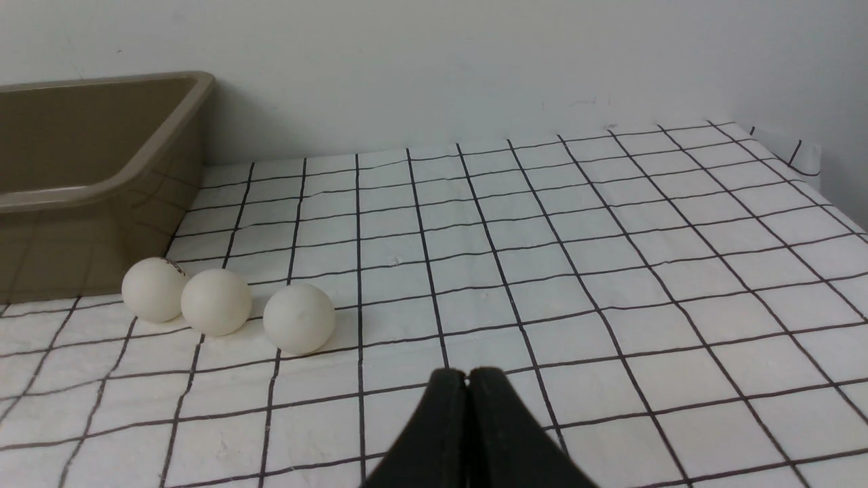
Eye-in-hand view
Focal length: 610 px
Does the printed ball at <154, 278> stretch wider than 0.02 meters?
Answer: Yes
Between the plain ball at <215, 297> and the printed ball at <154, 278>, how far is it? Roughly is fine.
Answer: 0.05 meters
